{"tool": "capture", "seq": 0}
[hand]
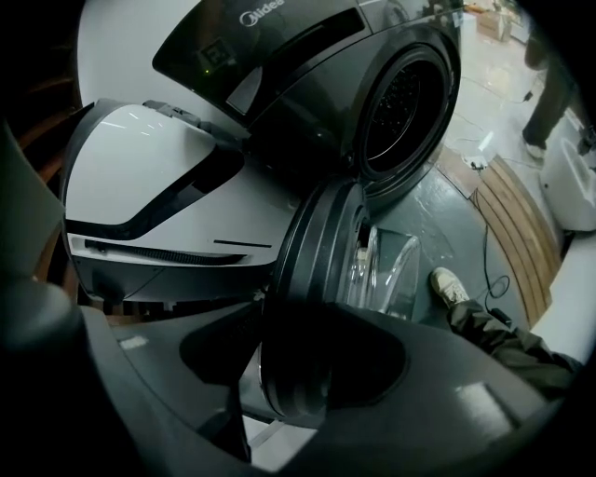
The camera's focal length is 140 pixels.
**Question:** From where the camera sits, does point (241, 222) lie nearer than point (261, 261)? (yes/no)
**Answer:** yes

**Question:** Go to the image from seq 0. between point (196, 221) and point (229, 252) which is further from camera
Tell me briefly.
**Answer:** The farther one is point (229, 252).

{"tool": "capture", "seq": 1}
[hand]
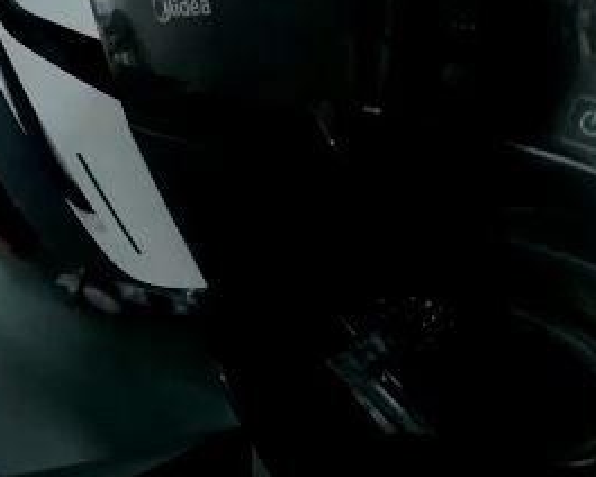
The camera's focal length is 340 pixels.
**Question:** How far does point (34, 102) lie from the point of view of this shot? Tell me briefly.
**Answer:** Point (34, 102) sits about 17.9 inches away.

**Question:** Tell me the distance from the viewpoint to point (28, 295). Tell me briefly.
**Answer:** Roughly 42.6 inches.

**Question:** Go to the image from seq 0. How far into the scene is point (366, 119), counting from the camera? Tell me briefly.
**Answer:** 7.2 inches.

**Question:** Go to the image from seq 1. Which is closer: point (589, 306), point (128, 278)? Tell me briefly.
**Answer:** Point (589, 306) is in front.

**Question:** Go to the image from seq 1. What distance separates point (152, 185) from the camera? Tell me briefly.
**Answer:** Around 21.4 inches.

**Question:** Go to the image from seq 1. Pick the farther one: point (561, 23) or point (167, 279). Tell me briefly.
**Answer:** I'd go with point (167, 279).

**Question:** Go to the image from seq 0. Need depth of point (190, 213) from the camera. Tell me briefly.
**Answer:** It's 11.9 inches away.

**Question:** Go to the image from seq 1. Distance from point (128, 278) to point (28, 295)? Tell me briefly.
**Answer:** Looks like 27.1 inches.

